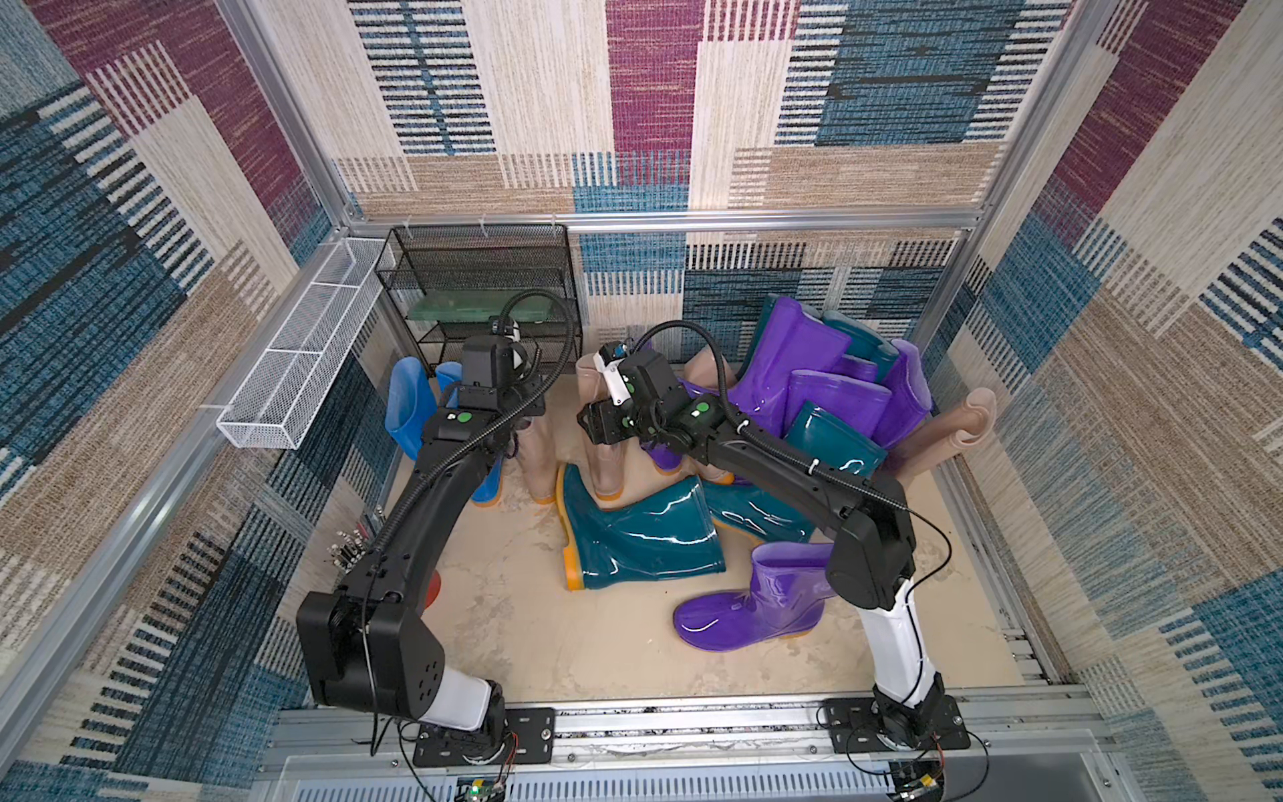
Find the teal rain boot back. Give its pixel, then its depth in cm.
(863, 341), 92.5 cm
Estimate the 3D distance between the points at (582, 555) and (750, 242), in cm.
68.9
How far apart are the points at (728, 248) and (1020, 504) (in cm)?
72.7
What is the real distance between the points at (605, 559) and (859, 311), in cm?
79.8
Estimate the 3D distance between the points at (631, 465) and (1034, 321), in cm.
76.7
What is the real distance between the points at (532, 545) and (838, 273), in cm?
84.5
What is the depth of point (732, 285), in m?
1.110
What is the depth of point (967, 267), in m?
1.035
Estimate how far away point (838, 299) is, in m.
1.143
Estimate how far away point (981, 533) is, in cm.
100.3
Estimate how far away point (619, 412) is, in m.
0.752
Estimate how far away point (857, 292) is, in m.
1.126
